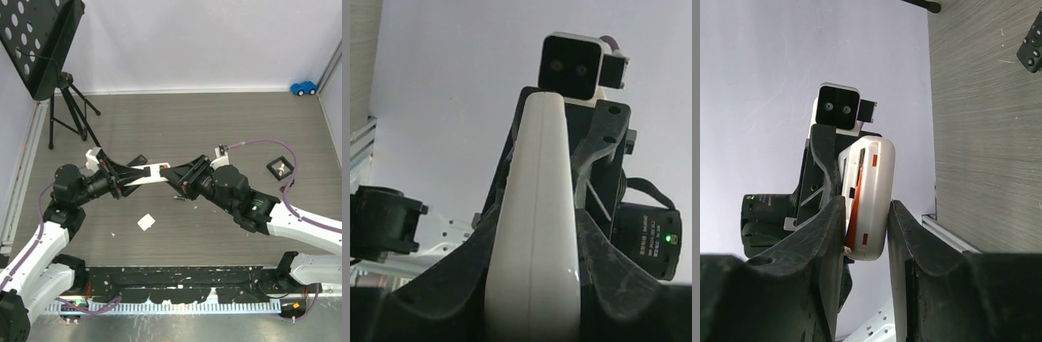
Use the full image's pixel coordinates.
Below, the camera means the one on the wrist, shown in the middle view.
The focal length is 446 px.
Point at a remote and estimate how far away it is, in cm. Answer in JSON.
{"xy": [536, 205], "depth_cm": 9.0}
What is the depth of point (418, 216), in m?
0.55
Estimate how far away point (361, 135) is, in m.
0.77
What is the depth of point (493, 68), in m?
0.80
